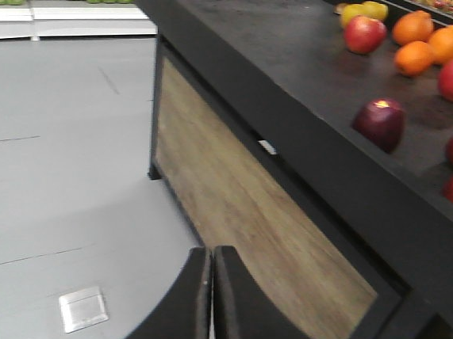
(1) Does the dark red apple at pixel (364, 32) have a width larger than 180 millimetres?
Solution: No.
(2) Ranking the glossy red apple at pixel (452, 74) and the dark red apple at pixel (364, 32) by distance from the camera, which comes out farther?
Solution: The dark red apple.
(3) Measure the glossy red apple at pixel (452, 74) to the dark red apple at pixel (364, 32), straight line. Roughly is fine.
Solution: 26 centimetres.
